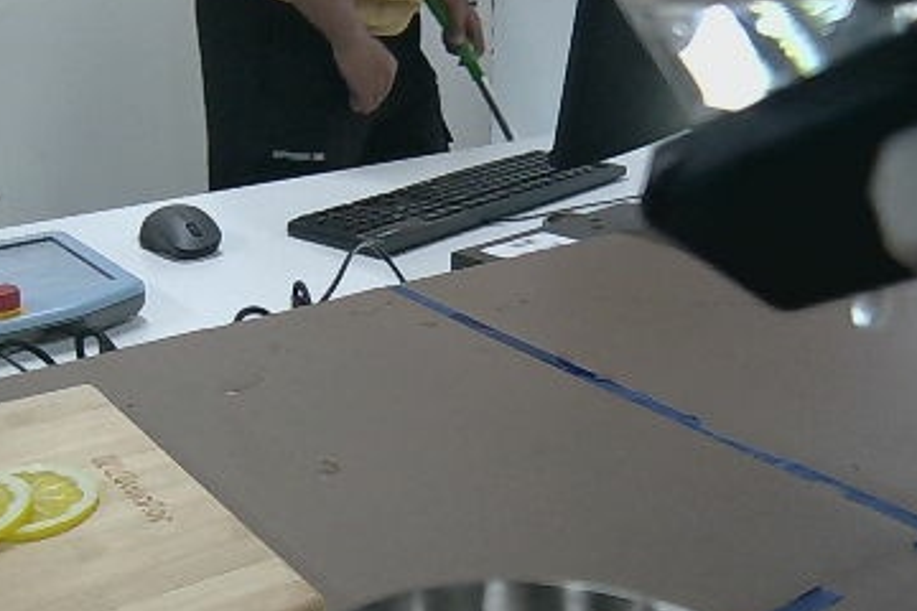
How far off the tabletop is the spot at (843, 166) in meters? ~0.226 metres.
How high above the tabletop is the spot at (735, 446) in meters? ~0.000 metres.
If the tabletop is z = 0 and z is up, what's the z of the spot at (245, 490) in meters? ~0.000 metres.
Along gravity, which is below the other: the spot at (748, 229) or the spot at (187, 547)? The spot at (187, 547).
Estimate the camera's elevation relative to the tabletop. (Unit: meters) ~0.246 metres.
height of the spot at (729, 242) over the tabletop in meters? ~0.217 metres.
